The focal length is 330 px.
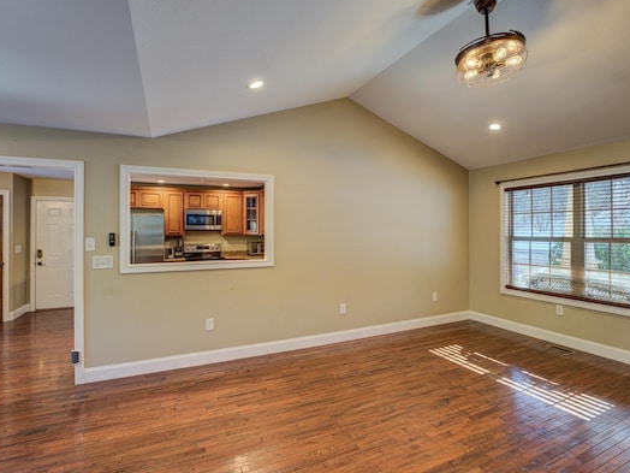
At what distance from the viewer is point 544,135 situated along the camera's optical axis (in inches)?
153

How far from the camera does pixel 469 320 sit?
17.6ft

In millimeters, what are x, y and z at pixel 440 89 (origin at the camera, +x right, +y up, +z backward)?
(1367, 1599, -3560)

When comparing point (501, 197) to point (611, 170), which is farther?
point (501, 197)

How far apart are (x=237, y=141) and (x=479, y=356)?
3714mm

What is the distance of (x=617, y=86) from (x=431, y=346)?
10.6 feet

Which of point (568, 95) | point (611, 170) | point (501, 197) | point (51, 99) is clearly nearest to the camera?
point (51, 99)

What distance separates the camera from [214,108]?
122 inches

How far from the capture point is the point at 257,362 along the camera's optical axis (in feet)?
12.1

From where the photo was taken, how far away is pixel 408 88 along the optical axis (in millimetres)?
3726

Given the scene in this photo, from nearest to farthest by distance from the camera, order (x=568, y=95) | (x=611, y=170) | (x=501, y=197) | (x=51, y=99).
(x=51, y=99), (x=568, y=95), (x=611, y=170), (x=501, y=197)

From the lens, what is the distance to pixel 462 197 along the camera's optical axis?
17.6ft

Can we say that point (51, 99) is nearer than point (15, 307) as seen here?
Yes

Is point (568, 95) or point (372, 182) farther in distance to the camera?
point (372, 182)

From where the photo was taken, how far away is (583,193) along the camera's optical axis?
404 cm

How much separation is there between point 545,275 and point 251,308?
3.94 metres

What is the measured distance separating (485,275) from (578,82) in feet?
10.00

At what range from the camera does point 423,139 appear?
4.82 meters

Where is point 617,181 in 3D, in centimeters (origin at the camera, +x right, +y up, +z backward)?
(341, 63, -371)

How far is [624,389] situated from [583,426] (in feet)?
3.33

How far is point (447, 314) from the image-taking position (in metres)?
5.25

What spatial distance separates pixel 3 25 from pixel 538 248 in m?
5.57

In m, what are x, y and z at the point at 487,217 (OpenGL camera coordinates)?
(2.69, 0.30, -5.15)
